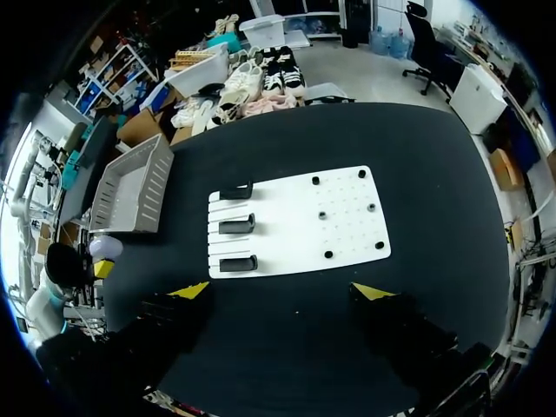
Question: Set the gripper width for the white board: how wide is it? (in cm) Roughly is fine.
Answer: ~16cm

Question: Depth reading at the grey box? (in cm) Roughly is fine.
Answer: ~44cm

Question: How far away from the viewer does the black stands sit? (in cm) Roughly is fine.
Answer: ~28cm

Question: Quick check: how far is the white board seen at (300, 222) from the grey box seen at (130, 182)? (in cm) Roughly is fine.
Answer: ~56cm

